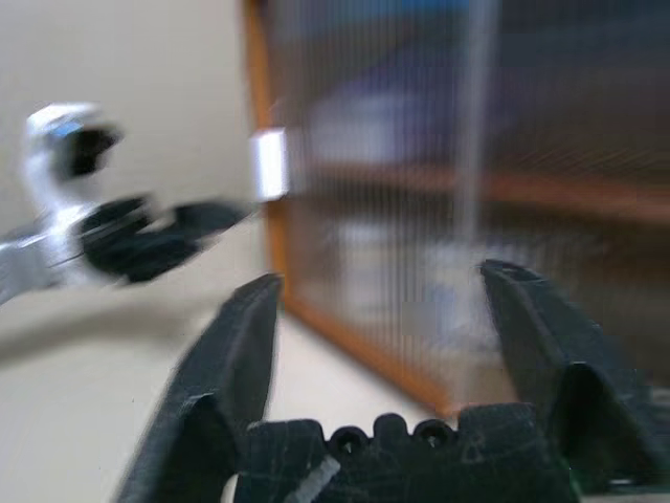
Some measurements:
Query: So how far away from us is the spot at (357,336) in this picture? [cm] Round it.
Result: I'd estimate 32 cm.
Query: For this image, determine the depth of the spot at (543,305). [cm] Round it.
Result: 8 cm from the camera.
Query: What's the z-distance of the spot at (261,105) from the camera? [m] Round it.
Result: About 0.37 m from the camera.
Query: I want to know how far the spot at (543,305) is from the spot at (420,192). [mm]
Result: approx 183 mm
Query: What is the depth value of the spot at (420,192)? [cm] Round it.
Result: Depth: 25 cm.
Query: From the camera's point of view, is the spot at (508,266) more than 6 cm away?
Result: yes
